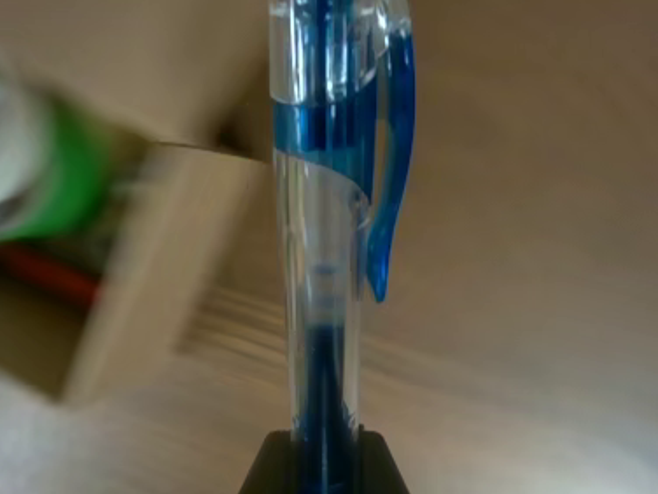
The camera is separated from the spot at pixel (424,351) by 32.2 centimetres.
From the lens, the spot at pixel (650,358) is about 29.9 centimetres away.
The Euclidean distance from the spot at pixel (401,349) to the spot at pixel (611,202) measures 13.7 centimetres.
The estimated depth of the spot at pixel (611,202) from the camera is 29.7 centimetres.
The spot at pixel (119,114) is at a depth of 23.5 centimetres.
